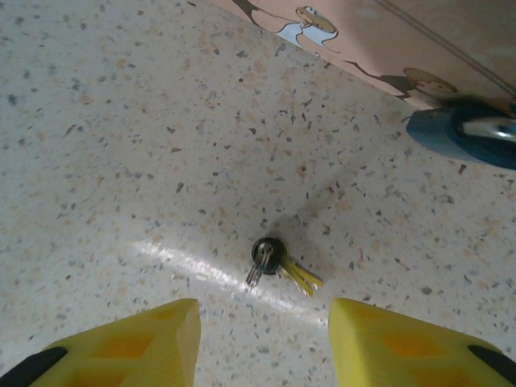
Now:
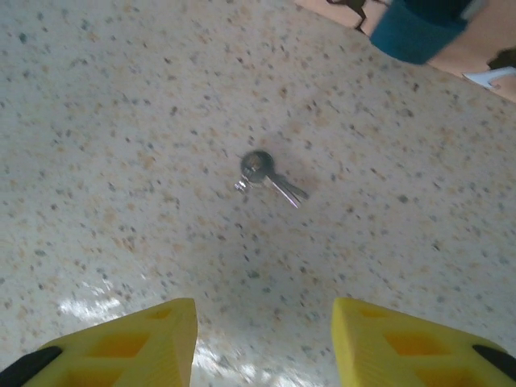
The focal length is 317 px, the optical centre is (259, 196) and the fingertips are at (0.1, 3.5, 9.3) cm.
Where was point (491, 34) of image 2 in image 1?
out of view
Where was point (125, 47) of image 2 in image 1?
[122, 112]
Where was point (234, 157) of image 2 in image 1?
[245, 240]
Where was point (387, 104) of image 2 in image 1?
[424, 188]
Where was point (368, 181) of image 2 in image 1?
[390, 270]
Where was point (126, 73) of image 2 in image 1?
[126, 143]
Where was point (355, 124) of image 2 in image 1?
[383, 210]
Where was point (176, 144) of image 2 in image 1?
[184, 223]
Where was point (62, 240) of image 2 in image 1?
[80, 307]
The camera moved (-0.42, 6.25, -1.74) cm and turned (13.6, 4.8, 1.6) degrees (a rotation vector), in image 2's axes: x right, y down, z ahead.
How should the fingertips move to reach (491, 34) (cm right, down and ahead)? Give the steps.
Same point in image 1: out of view, so can't triangulate
Depth by eye ~ 10.4 cm
Right of the camera = (x - centre x) * depth / focal length = (491 - 259) * 10.4 / 317 = 7.6 cm
Down from the camera = (y - centre y) * depth / focal length = (34 - 196) * 10.4 / 317 = -5.3 cm
Offset = (right, down, depth) - fingertips = (7.6, -5.3, 10.4) - (0.1, 3.5, 9.3) = (7.5, -8.8, 1.1) cm
Between the fingers? no
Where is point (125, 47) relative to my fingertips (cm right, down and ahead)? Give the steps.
Same point in image 1: (122, 112)
Lens distortion: small
Corrected for the turn = (122, 112) rotated by (-13.6, -4.8, -1.6) degrees = (93, 192)
Shift in y = 192 - 47 = 145 px
Pixels from centre = 192 - 196 = -4 px
Depth = (focal length * move down - pixels from centre * move ahead) / shift = (317 * 6.25 - (-4) * (-1.74)) / 145 = (1981.25 - 6.96) / 145 = 1974.29 / 145 = 13.6 cm
Right of the camera = (x - centre x) * depth / focal length = (125 - 259) * 13.6 / 317 = -5.7 cm
Down from the camera = (y - centre y) * depth / focal length = (47 - 196) * 13.6 / 317 = -6.4 cm
Offset = (right, down, depth) - fingertips = (-5.7, -6.4, 13.6) - (0.1, 3.5, 9.3) = (-5.8, -9.9, 4.3) cm
Between the fingers? no
